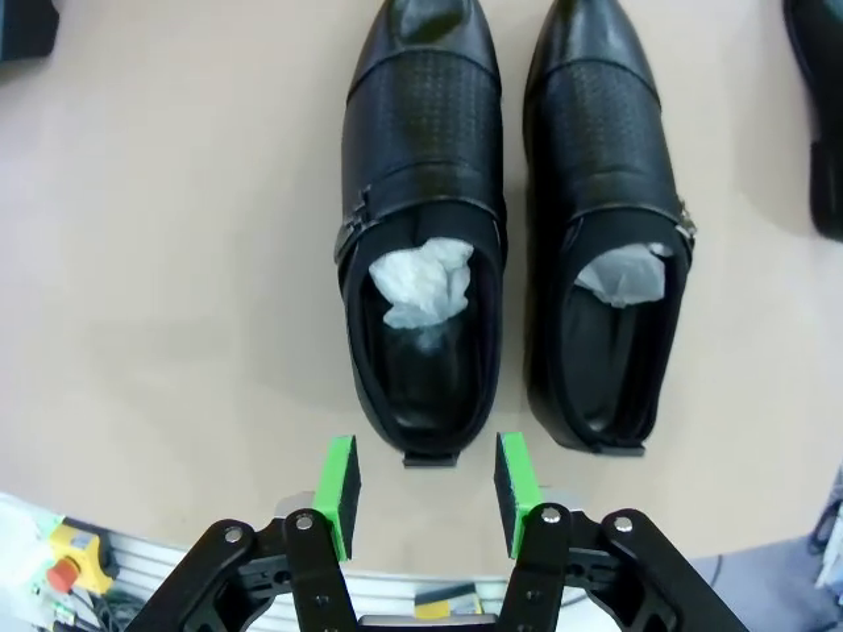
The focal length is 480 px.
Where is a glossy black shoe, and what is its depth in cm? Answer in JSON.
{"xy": [423, 138], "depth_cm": 21.1}
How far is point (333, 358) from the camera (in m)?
0.300
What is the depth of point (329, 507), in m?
0.104
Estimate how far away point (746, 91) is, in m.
0.260
